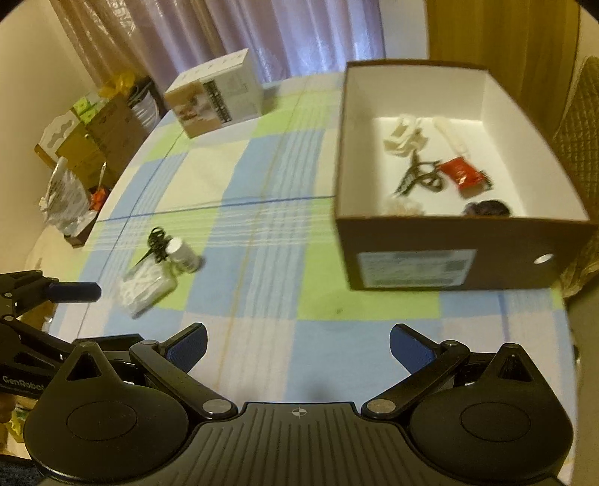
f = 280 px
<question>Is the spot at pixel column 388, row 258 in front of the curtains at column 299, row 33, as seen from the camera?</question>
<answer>Yes.</answer>
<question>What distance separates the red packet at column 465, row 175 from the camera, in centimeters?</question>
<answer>30.7 centimeters.</answer>
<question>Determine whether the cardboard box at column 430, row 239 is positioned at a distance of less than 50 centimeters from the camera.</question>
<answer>Yes.</answer>
